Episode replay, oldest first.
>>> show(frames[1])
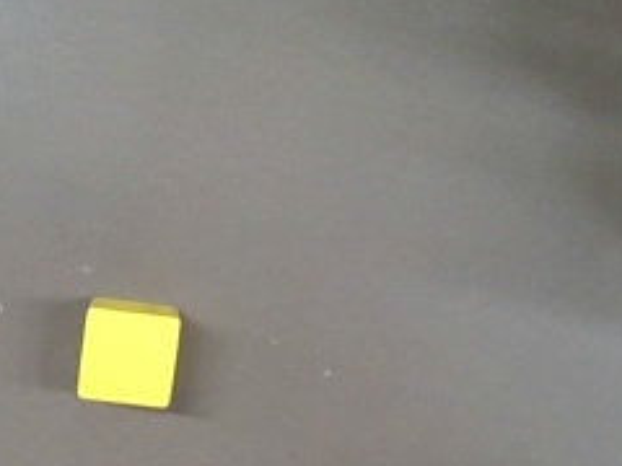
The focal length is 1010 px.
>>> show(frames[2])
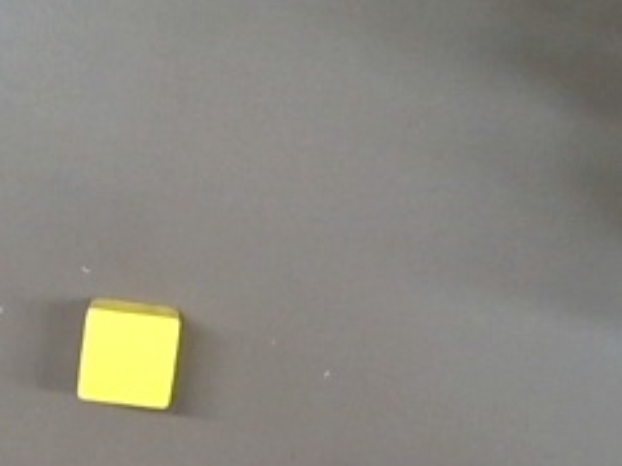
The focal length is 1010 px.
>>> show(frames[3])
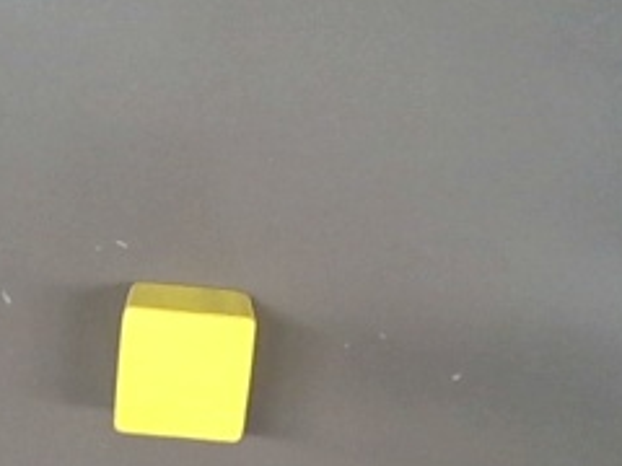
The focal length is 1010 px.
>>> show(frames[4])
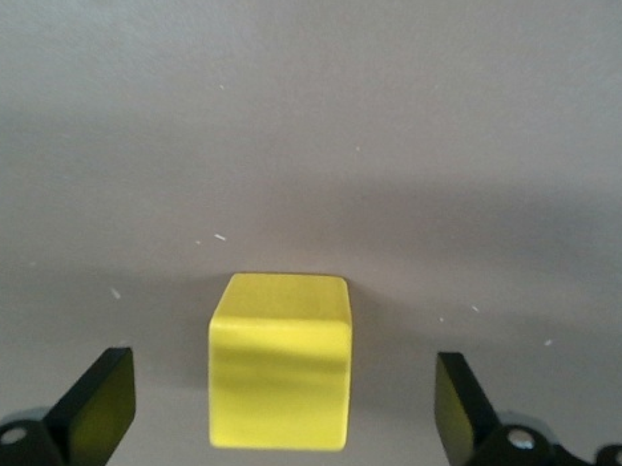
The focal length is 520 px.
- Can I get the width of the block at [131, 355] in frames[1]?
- The estimated width of the block at [131, 355] in frames[1] is 5.4 cm.
